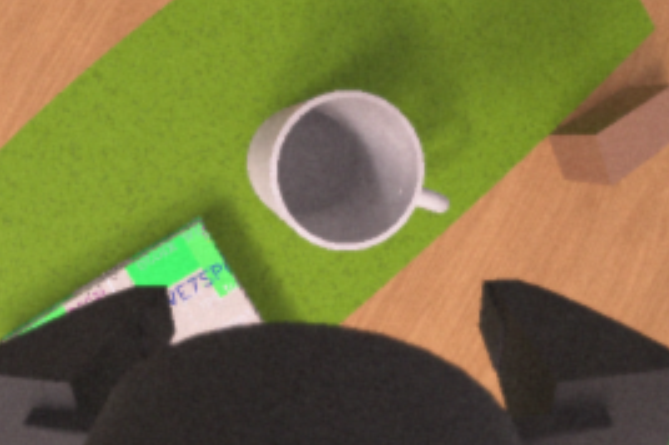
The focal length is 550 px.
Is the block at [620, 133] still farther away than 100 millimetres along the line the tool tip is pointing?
Yes.
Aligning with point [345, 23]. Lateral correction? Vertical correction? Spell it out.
Three millimetres to the right and sixty-five millimetres up.
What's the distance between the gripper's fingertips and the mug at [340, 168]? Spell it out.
Two hundred twenty-nine millimetres.
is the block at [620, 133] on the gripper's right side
Yes.
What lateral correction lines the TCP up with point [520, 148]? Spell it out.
One hundred thirty-seven millimetres to the right.
